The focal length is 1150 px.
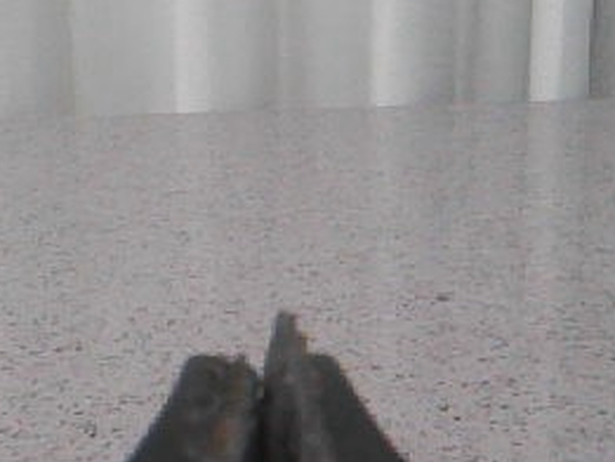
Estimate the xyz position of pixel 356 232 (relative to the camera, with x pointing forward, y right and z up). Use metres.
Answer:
(0.532, 0.023, 0.000)

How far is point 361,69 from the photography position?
77.9 cm

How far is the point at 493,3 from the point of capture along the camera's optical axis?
77.7cm

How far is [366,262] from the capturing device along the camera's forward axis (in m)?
0.493

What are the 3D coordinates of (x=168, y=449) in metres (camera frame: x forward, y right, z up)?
(0.099, -0.012, -0.019)

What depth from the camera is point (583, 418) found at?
363 millimetres

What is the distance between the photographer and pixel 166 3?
0.743 meters

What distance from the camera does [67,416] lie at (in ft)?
1.206

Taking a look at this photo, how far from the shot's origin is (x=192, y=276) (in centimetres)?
48.0

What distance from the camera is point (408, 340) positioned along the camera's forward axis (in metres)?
0.418

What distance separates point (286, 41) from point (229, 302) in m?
0.353

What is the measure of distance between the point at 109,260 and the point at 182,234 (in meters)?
0.044

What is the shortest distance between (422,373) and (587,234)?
6.46 inches

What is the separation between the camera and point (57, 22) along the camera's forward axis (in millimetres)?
755

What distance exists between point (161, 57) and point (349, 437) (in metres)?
0.675

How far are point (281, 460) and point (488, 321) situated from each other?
1.078 feet

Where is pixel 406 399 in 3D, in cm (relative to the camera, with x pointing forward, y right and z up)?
(37.6, 3.2, -5.4)
